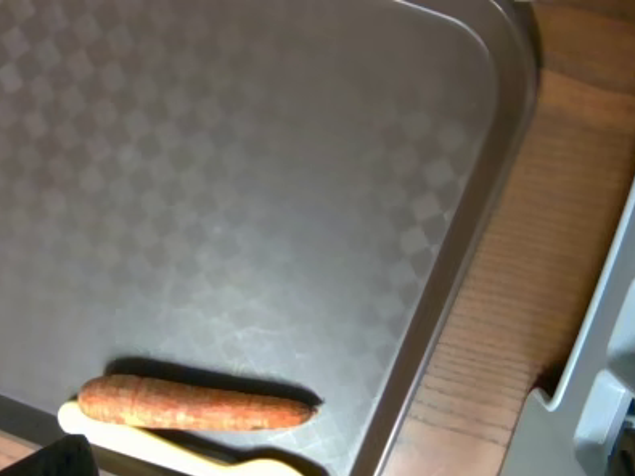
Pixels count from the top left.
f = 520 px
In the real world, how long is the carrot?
about 0.118 m

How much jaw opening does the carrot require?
about 0.023 m

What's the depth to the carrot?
about 0.273 m

